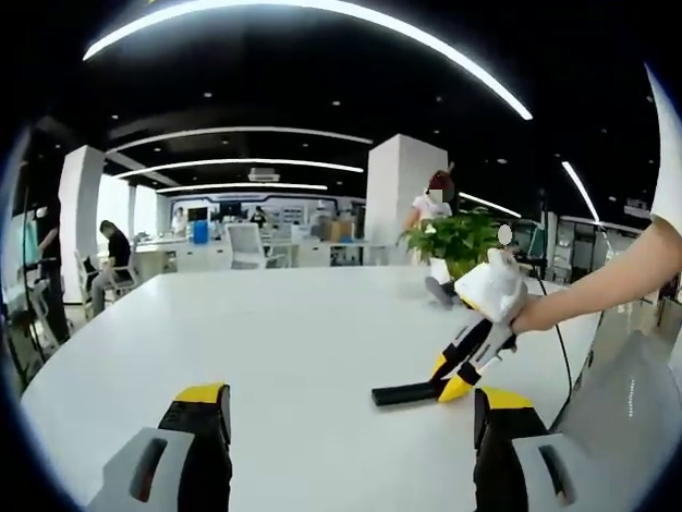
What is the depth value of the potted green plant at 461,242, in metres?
0.674

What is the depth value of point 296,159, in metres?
4.145

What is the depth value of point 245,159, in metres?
3.837

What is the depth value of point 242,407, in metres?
0.228

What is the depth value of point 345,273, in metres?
1.075

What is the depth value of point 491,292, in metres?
0.208

